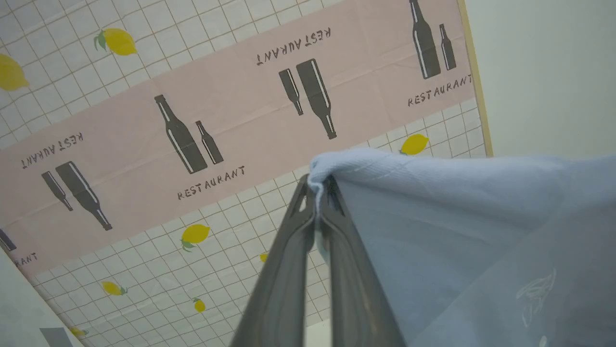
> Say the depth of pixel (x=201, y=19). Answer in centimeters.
46
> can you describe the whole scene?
a dark gripper at the bottom is pinching some pale blue cloth that hangs down to the right. behind it is a sheet with a white grid pattern, yellow lemons and a pinkish band printed with dark bottles and the word "restaurant". the sheet lies at an angle on a plain pale surface.
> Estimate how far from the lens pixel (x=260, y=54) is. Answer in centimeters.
49
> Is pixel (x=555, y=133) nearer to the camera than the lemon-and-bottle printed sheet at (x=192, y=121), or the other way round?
lemon-and-bottle printed sheet at (x=192, y=121)
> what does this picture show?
a dark gripper is holding up a piece of light blue fabric, with a sheet printed with lemons and bottles behind it.
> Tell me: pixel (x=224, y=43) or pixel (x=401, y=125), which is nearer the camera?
pixel (x=224, y=43)
